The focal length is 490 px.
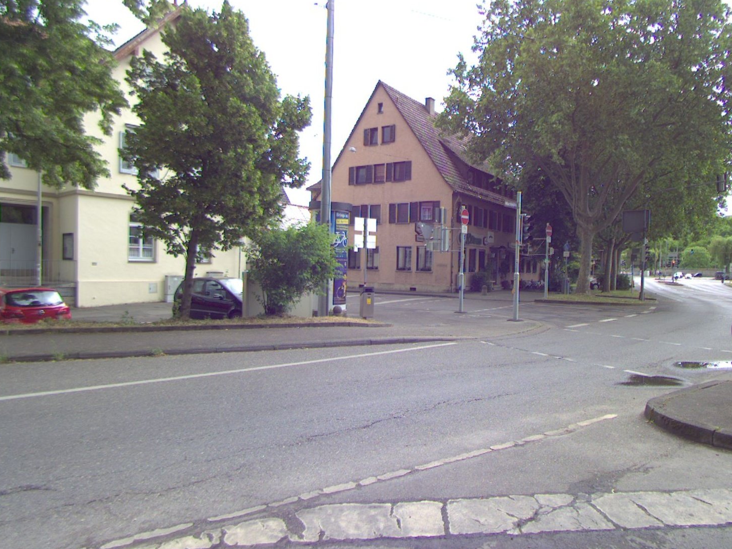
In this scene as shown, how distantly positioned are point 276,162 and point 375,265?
77.8ft

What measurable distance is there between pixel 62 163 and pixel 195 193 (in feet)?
19.6

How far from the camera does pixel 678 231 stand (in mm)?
47237

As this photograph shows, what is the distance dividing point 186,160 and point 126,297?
1250 centimetres

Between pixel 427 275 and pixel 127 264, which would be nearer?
pixel 127 264

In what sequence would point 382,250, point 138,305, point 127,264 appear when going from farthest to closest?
point 382,250
point 127,264
point 138,305

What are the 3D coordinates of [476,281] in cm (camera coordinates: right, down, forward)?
(777, 49, 3427)

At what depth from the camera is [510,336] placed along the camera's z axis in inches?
447

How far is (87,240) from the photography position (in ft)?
70.2

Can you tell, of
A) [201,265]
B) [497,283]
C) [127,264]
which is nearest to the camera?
[127,264]

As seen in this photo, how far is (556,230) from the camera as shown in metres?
35.4

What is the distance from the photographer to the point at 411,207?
110ft

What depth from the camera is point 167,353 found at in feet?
27.0

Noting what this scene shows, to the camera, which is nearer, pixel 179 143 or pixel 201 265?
pixel 179 143

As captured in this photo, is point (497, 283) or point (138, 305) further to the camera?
point (497, 283)

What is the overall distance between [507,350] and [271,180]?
771 centimetres

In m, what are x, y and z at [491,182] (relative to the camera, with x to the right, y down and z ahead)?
(10.18, -7.16, 39.47)

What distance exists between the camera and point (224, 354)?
8263 millimetres

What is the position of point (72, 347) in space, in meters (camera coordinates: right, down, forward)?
(-4.51, 1.09, 7.95)

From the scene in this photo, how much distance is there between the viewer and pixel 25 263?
22827mm

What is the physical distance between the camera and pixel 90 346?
26.5 ft

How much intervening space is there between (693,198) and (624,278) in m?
15.5

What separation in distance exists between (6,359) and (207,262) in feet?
59.3
